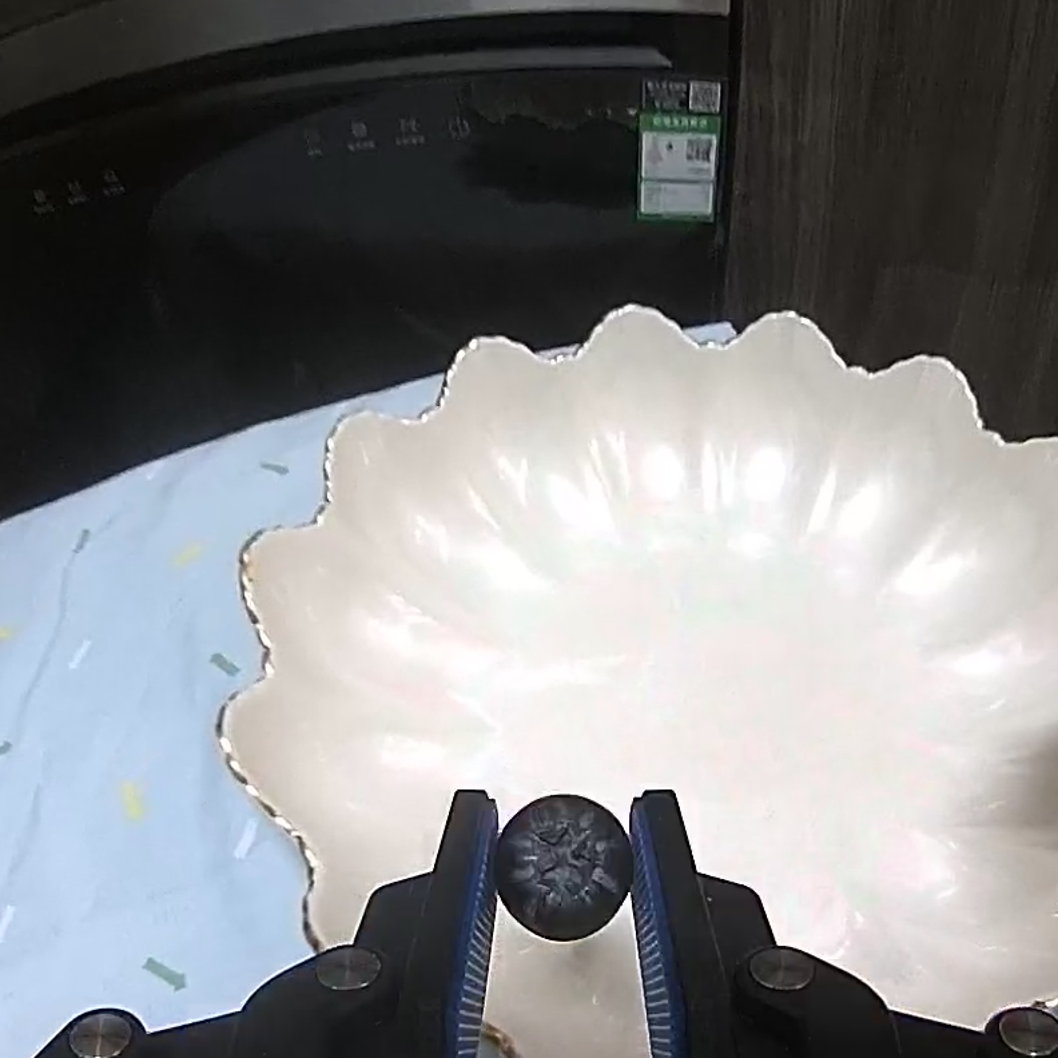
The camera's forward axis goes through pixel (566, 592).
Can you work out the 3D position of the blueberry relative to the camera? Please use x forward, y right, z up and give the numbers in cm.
11.4, 0.0, -3.7

